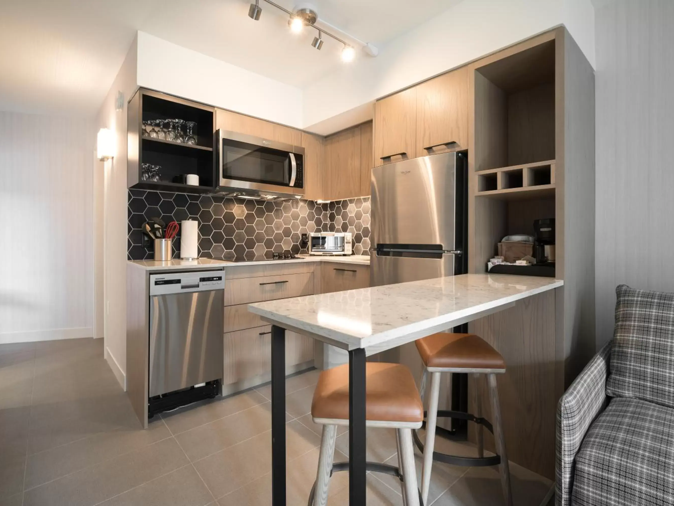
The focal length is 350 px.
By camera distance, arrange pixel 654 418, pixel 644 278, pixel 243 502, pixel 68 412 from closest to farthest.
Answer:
pixel 654 418
pixel 243 502
pixel 644 278
pixel 68 412

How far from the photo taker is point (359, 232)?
11.4ft

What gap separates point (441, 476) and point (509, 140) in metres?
2.02

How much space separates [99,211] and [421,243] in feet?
12.0

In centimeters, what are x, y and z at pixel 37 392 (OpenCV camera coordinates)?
(-222, 104, 265)

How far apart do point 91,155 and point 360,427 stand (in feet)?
15.6

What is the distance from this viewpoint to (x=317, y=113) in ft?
10.3

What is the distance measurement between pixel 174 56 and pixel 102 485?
267cm

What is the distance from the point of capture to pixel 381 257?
95.1 inches

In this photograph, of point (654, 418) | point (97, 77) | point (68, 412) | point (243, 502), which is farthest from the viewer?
point (97, 77)

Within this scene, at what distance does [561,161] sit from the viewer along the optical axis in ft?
5.42

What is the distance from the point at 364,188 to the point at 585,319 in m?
1.88

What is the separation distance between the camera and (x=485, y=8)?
1952 millimetres

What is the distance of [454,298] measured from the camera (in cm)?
114

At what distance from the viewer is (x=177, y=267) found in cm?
222

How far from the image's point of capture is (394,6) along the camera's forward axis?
2134 millimetres

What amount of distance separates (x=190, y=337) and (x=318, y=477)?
60.7 inches

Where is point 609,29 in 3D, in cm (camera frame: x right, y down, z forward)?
(154, -126, 195)

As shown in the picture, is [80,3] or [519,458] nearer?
[519,458]

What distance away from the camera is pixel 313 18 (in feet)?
6.96

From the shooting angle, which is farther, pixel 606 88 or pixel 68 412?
pixel 68 412

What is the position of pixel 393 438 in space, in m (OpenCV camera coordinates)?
(0.32, 1.06, 2.00)

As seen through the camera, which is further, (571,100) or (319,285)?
(319,285)
